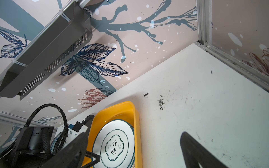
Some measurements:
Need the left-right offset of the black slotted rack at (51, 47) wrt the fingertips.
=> 23.4 centimeters to the left.
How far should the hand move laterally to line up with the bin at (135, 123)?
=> 0.5 centimeters to the right.
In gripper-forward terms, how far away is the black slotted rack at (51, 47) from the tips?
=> About 21.1 centimeters.
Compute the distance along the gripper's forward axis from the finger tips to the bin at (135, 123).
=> About 18.1 centimeters.
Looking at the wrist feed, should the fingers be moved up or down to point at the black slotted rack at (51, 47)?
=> Up.
